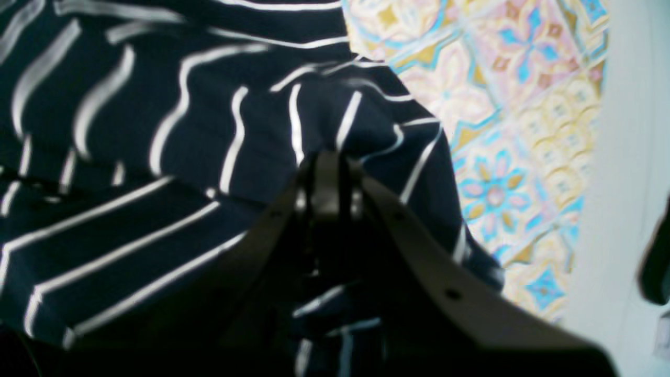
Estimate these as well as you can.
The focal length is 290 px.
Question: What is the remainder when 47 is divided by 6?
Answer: The remainder is 5

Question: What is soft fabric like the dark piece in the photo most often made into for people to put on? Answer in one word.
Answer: Clothing

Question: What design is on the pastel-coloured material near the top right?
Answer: Flowers in a tile-like patchwork

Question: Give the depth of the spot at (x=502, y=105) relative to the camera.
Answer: 23.5 centimetres

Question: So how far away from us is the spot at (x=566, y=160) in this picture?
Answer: 24.9 centimetres

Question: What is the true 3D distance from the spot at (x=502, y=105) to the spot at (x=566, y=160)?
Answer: 7.9 centimetres

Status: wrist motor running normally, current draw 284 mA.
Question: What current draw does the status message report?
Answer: The reported current draw is 284 mA.

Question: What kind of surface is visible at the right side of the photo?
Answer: A plain, pale, whitish surface is visible on the right.

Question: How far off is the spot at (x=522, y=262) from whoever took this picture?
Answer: 23.9 centimetres

